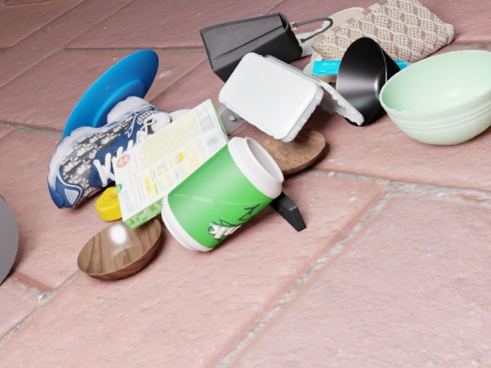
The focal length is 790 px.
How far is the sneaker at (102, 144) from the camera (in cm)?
124.2
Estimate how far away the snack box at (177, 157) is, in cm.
105.8
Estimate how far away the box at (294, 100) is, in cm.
112.8
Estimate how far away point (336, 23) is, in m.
1.308
